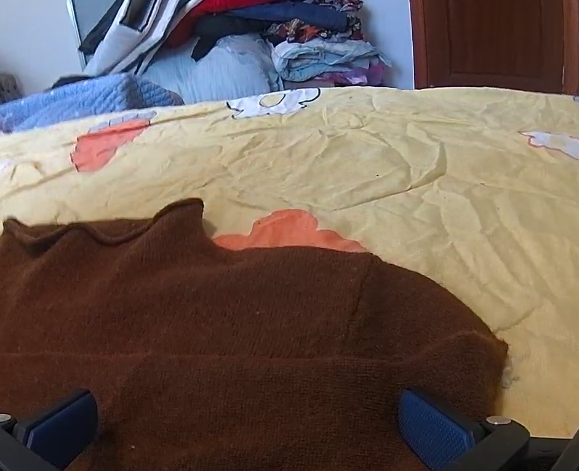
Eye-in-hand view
[INFO] the spot at pixel x=217, y=241 distance from viewpoint (cm): 25.6
[INFO] camera range to the spot at pixel x=328, y=239 (cm): 24.2
[INFO] the spot at pixel x=88, y=215 z-depth (cm): 31.5
[INFO] which farther the spot at pixel x=27, y=42 vs the spot at pixel x=323, y=312: spot at pixel x=27, y=42
[INFO] the spot at pixel x=379, y=164 camera range (cm): 32.1
[INFO] the spot at pixel x=548, y=233 z-depth (cm): 22.4
